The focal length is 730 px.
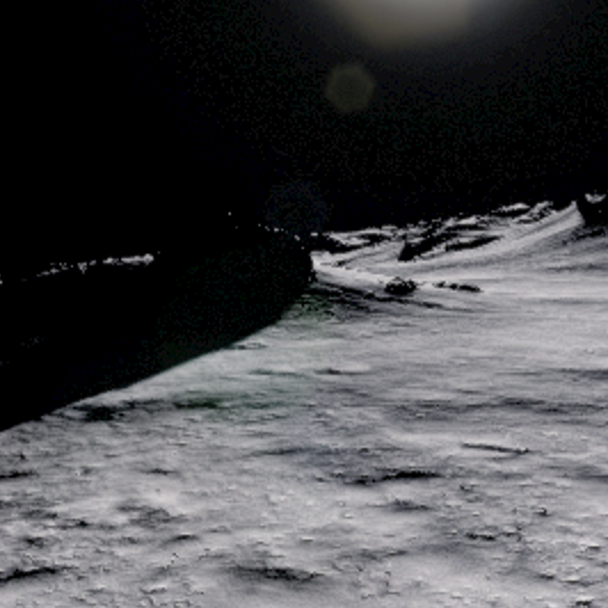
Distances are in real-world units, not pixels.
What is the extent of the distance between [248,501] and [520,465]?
3.30 meters

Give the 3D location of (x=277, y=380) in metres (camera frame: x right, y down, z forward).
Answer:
(-0.52, 1.49, 16.30)

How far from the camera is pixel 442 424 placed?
38.7 feet

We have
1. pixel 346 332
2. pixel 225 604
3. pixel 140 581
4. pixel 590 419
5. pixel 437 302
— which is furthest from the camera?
pixel 437 302

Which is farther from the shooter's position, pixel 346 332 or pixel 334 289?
pixel 334 289

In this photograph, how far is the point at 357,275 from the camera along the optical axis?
34497mm

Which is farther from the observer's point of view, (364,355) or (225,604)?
(364,355)

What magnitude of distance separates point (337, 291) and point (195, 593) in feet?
75.6

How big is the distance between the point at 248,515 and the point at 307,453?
227 centimetres

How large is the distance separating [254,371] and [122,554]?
953 cm

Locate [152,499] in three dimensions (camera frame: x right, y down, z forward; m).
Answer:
(-1.80, 2.23, 9.61)

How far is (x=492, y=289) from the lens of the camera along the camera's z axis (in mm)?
38672

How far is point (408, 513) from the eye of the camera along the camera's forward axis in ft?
27.2

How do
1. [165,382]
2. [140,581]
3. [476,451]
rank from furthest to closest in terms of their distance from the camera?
1. [165,382]
2. [476,451]
3. [140,581]

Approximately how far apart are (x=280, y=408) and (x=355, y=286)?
684 inches

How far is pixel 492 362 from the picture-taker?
55.1ft

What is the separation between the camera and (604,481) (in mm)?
8680

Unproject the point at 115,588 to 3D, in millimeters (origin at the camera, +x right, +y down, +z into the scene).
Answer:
(-1642, 2406, 7234)

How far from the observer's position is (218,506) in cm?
912

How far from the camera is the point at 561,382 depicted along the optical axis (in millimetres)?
14230

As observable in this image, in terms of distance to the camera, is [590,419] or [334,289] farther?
[334,289]

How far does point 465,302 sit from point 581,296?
8545mm

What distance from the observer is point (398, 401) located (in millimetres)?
13643
